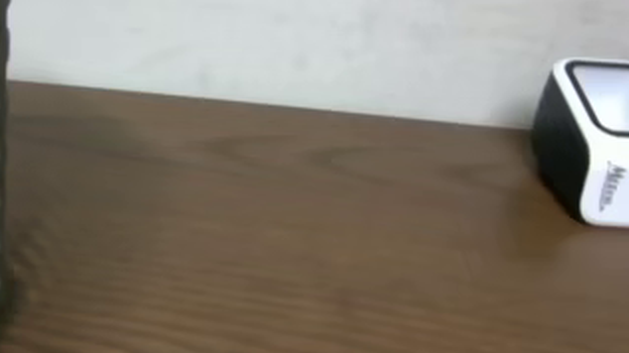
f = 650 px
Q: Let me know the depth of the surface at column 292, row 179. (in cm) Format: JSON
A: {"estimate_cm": 48}
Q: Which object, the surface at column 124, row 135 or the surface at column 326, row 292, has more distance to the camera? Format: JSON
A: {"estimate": "surface at column 124, row 135"}
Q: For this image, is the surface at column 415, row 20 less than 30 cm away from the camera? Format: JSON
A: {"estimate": false}
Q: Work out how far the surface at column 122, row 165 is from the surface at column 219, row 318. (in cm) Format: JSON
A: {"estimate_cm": 17}
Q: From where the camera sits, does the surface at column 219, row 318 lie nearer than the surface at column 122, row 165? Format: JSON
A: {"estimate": true}
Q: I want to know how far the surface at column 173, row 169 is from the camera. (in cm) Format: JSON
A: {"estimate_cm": 47}
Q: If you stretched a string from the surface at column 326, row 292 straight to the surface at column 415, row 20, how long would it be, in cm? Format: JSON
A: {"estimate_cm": 30}
